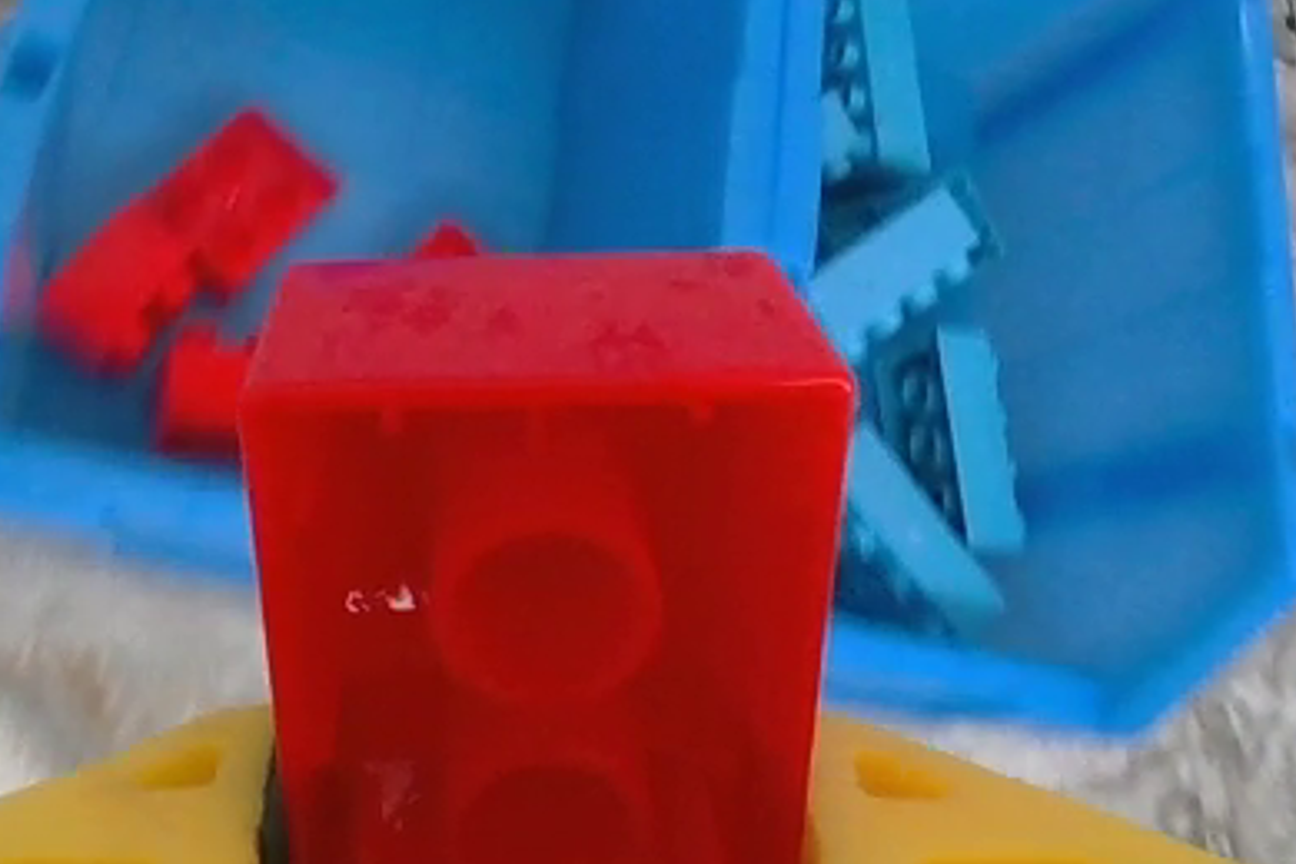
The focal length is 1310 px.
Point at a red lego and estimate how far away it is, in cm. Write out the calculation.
Pixel: (549, 480)
Opposite edges: (270, 674), (819, 674)
Span in the image = 819 - 270 = 549 px
Physical span ≈ 2.9 cm
Distance from the camera = focal length * physical span / span in the image = 1310 * 2.9 / 549 = 6.9 cm
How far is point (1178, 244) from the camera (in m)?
0.35
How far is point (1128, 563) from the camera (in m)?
0.34
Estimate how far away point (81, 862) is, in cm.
7.0
